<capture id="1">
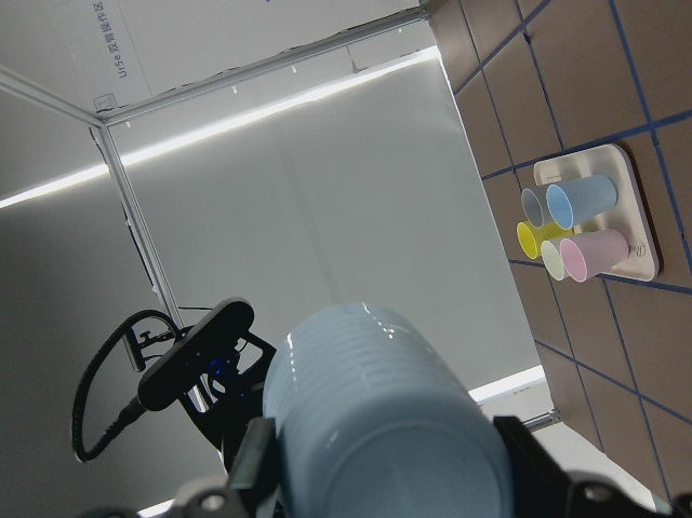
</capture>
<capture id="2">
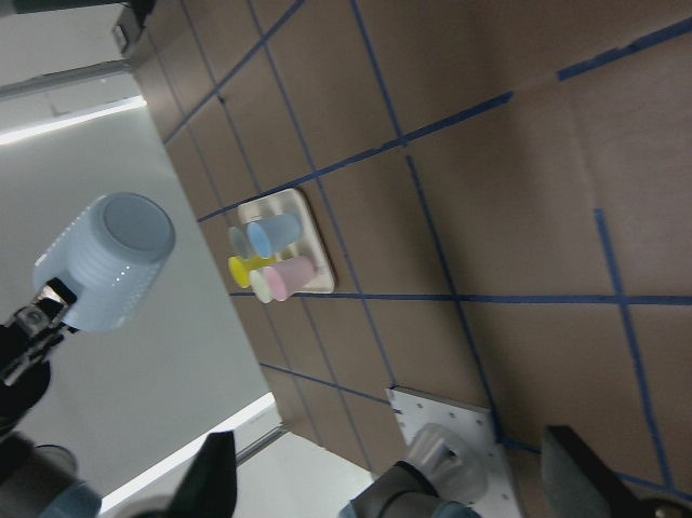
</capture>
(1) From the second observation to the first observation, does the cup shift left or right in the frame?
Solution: right
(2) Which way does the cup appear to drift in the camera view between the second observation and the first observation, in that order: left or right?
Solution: right
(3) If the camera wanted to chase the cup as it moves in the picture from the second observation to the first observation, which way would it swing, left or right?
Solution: right
